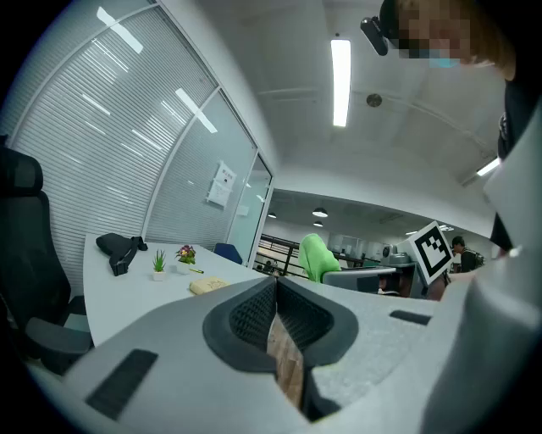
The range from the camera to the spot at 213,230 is 58.1 inches.
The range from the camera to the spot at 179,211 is 39.7 inches.
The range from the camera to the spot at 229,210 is 66.6 inches.
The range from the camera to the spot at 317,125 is 93.9 inches.
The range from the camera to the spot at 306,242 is 8.0 inches.
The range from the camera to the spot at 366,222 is 156.3 inches.
